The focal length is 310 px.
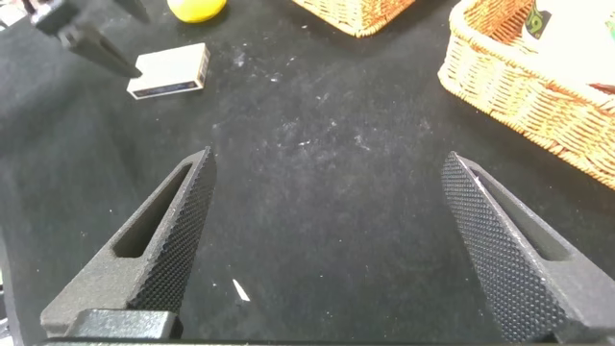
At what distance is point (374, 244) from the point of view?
254 millimetres

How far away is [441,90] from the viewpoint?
30.8 cm

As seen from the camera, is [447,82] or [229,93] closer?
[447,82]

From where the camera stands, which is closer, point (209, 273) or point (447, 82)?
point (209, 273)

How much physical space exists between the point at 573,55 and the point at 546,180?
0.374 feet

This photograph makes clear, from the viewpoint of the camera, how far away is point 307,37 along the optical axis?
38.7 centimetres

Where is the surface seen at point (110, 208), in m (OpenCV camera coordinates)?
(-0.208, 0.034, 0.330)

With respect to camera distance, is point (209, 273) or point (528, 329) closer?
point (528, 329)

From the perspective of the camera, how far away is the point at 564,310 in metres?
0.07

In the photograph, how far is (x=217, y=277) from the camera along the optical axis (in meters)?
0.27

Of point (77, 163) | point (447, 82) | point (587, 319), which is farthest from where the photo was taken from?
point (77, 163)

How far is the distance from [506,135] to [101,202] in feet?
1.34

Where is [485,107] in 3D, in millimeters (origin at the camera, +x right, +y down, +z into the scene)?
(164, -63, 282)

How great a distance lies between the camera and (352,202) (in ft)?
0.90

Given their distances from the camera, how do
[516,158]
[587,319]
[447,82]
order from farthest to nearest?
[447,82] → [516,158] → [587,319]

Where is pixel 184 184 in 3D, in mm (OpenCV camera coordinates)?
(-41, 3, 105)

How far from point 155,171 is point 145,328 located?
307 millimetres

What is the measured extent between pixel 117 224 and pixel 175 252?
27.6cm

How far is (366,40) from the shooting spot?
14.26 inches

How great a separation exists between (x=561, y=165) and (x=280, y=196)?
0.776 ft

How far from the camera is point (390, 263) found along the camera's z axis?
0.24 meters

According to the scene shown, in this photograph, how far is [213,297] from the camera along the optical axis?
0.26m

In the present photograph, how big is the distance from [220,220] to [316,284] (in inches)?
4.34
